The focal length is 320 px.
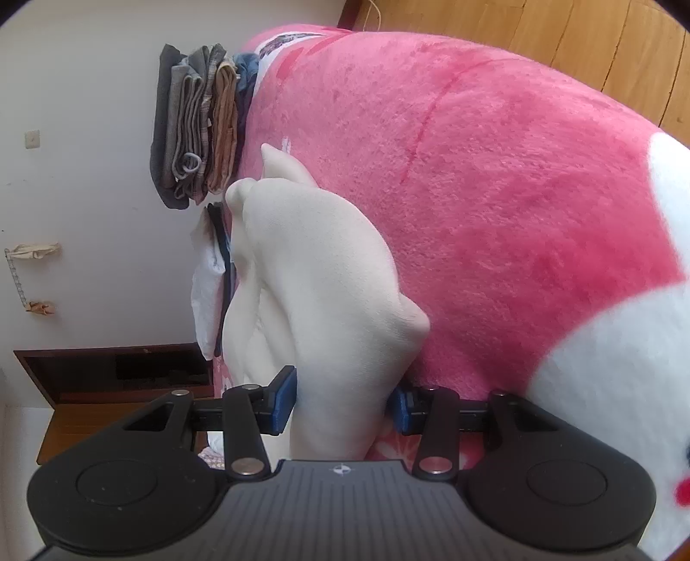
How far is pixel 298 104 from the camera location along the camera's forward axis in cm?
21.9

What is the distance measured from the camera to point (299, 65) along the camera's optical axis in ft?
0.734

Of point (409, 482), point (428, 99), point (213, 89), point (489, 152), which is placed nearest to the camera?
point (409, 482)

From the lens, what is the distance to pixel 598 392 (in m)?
0.058

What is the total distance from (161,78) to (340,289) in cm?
46.8

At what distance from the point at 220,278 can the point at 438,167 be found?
0.515 meters

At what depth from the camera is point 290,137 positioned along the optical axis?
23.3cm

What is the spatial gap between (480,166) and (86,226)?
67.81 inches

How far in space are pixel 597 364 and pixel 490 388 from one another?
0.143ft

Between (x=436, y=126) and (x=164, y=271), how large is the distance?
5.764 ft

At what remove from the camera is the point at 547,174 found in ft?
0.227

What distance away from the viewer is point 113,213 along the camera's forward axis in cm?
122.2

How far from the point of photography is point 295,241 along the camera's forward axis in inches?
5.41

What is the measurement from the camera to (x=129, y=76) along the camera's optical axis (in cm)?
86.6

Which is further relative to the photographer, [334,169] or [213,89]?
[213,89]

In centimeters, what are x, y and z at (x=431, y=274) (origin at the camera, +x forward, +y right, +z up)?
(11.0, 3.1, 0.7)

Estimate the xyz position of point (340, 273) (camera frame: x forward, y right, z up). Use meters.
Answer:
(0.114, 0.000, 0.008)

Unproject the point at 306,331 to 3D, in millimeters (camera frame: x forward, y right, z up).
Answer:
(125, -14, -14)

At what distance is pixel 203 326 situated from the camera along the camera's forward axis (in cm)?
69.2

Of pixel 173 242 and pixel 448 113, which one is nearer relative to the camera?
pixel 448 113

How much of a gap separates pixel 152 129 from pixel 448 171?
1453 mm

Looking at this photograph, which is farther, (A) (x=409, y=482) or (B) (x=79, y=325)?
(B) (x=79, y=325)

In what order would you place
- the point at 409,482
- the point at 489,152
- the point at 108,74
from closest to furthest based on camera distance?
the point at 409,482 < the point at 489,152 < the point at 108,74
